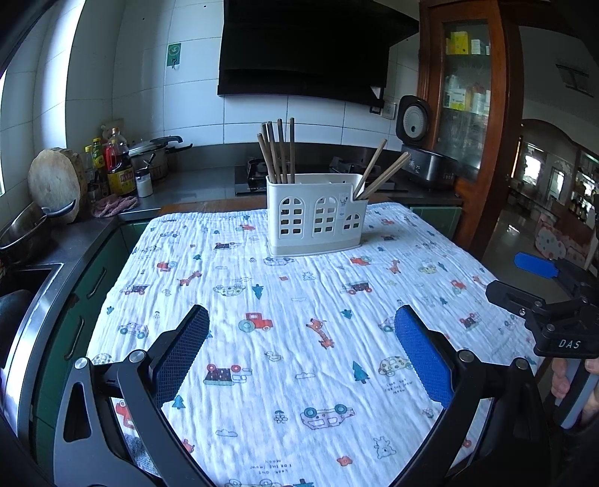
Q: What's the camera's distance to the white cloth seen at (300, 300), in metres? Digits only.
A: 0.339
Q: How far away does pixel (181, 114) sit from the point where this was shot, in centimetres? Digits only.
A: 92.5
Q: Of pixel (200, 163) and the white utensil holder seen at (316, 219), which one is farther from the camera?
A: pixel (200, 163)
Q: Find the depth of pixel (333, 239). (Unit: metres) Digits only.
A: 0.450
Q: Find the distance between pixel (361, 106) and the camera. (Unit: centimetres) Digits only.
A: 114.9
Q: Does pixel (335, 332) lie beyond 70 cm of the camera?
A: no
